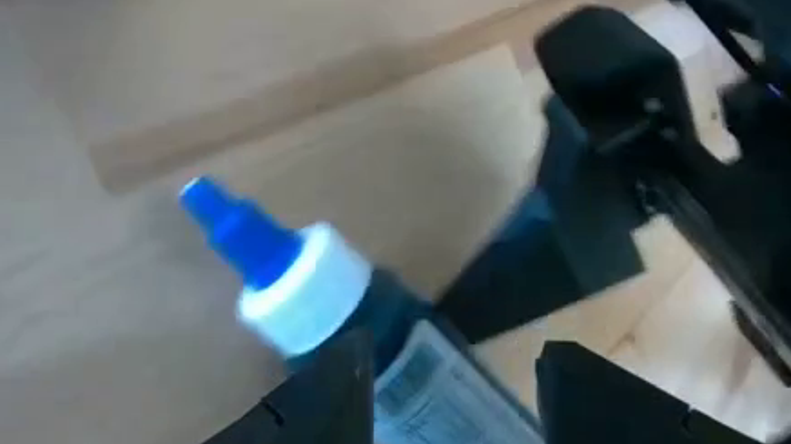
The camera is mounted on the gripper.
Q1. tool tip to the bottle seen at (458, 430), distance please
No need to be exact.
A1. Approximately 0.04 metres

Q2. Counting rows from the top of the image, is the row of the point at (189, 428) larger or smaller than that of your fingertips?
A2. Larger

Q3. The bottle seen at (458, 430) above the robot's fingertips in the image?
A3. No

